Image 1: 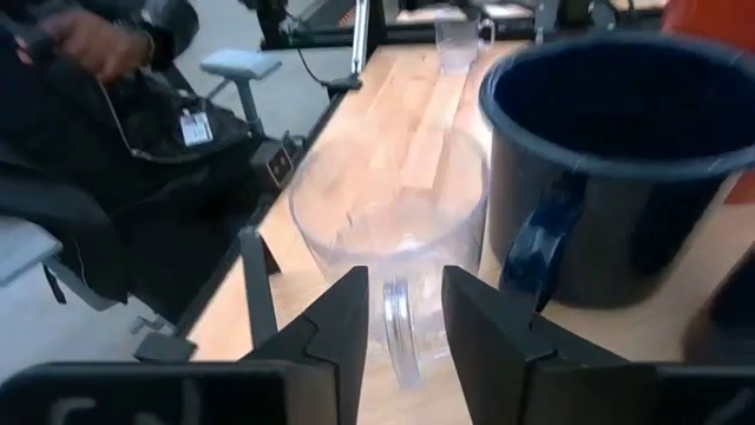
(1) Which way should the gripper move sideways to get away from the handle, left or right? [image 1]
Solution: left
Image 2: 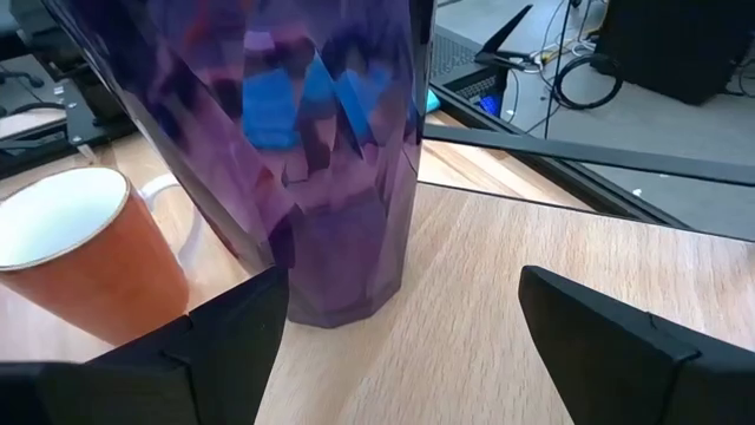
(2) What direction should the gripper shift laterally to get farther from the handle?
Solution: right
